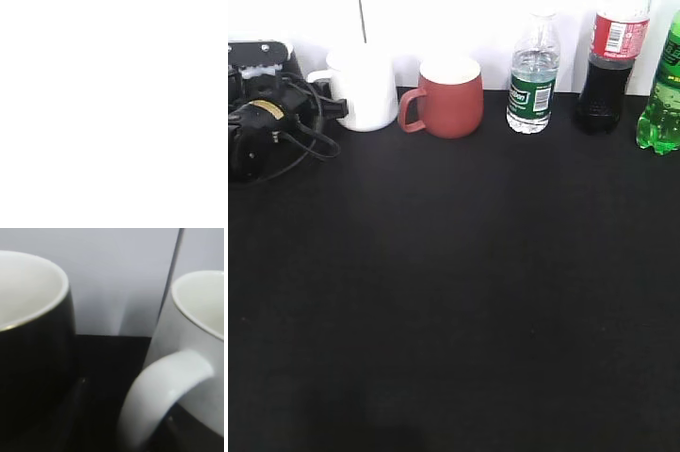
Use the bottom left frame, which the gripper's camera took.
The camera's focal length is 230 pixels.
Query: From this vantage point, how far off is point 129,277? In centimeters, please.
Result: ~21.0 centimeters.
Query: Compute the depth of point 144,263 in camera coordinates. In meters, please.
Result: ~0.202 meters.
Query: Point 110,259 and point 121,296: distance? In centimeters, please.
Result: ~3.8 centimeters.
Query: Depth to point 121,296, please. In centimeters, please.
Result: ~22.3 centimeters.
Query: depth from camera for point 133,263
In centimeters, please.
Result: ~20.2 centimeters.
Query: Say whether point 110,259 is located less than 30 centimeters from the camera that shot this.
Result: Yes.
